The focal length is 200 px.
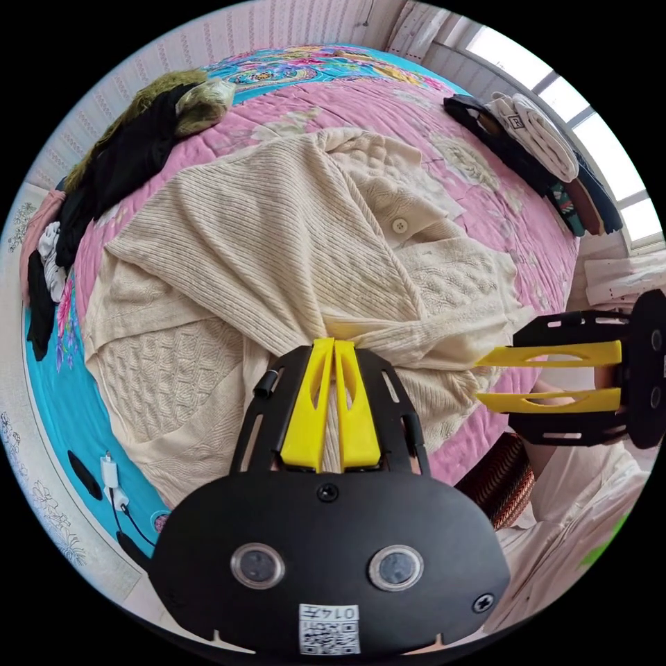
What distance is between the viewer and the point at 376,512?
4.1cm

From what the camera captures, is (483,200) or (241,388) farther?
(483,200)

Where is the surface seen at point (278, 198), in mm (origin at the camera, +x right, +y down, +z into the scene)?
(-57, -143, 163)

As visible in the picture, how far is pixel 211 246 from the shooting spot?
16.8 cm

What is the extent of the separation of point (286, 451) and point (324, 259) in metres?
0.16

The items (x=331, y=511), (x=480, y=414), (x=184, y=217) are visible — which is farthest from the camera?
(x=480, y=414)

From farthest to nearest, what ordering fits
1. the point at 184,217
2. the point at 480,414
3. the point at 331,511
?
the point at 480,414
the point at 184,217
the point at 331,511

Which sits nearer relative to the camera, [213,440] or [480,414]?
[213,440]

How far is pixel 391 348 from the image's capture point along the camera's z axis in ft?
0.55

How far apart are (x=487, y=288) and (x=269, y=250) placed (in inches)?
11.27

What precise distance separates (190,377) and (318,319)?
0.538 feet

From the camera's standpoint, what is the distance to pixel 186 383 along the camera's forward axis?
0.18 m

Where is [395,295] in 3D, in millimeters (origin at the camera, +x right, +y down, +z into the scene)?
(58, -42, 179)

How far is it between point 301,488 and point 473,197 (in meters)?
0.48

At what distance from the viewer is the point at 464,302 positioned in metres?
0.21

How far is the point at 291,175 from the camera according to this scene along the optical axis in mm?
163

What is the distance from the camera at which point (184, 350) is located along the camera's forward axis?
0.18m

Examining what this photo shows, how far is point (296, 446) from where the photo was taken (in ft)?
0.21

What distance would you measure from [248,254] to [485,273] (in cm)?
31.2

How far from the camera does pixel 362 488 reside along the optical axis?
0.05 metres

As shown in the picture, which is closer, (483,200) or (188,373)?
(188,373)

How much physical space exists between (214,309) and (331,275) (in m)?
0.12

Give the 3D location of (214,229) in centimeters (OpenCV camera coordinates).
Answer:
(-12.7, -11.5, 16.3)
